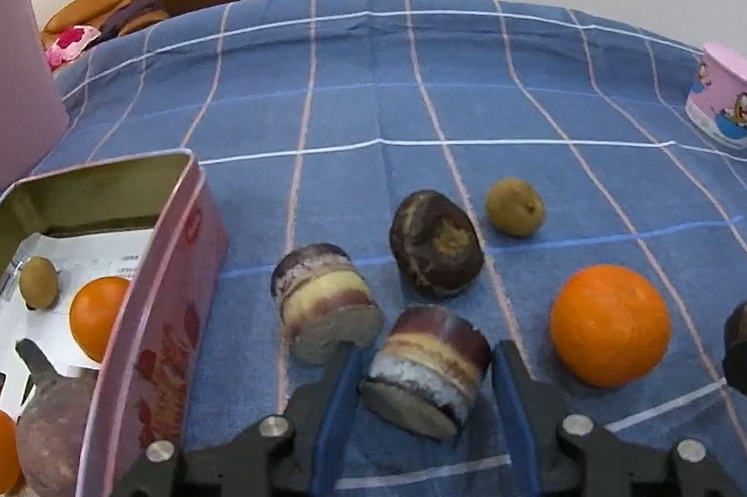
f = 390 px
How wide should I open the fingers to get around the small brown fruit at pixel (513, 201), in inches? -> 1.1 inches.
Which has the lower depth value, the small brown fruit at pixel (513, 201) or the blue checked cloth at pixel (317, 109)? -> The small brown fruit.
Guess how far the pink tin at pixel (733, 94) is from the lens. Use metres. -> 0.268 metres.
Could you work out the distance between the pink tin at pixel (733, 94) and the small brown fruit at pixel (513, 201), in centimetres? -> 30.3 centimetres.
